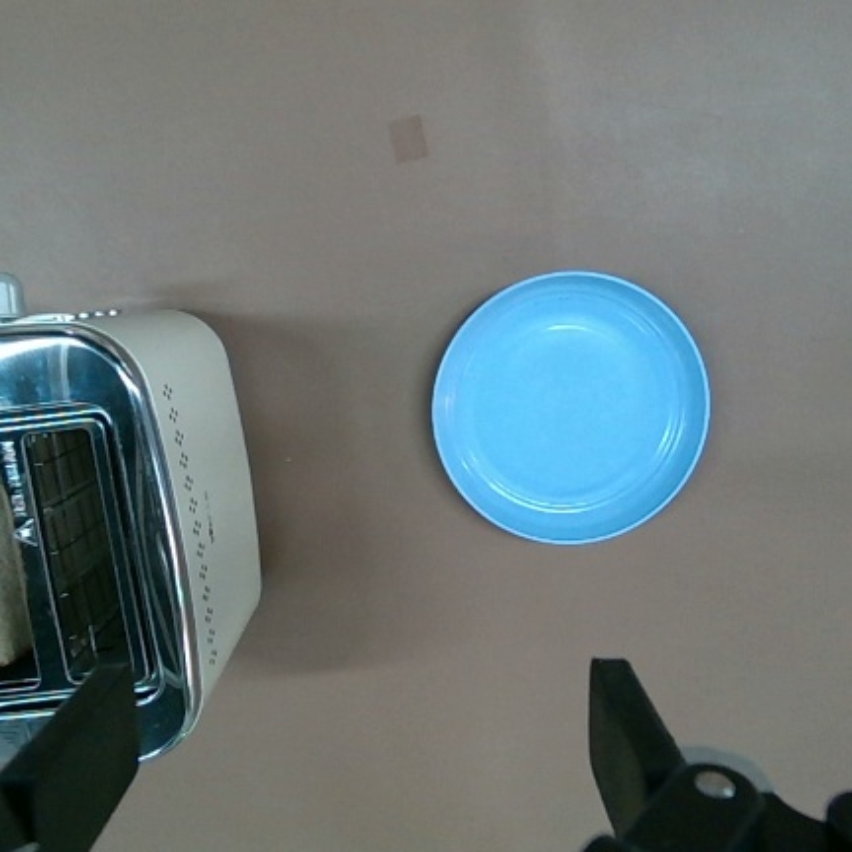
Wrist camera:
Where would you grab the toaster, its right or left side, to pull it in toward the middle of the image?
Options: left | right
right
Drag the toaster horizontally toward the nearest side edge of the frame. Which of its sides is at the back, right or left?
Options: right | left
right
